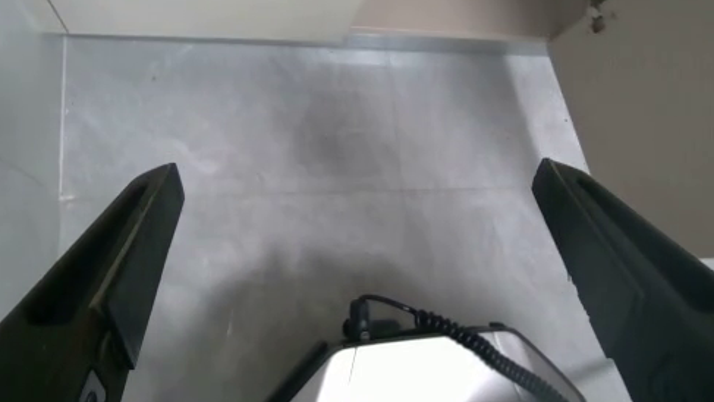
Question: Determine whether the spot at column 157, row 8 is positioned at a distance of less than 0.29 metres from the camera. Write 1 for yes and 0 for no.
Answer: 0

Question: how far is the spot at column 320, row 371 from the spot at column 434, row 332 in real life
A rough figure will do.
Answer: 0.14 metres

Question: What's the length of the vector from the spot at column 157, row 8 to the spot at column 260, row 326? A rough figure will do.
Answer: 0.47 metres

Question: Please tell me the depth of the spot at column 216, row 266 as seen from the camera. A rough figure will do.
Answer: 0.73 metres

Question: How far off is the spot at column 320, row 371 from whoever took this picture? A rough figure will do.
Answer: 0.51 metres

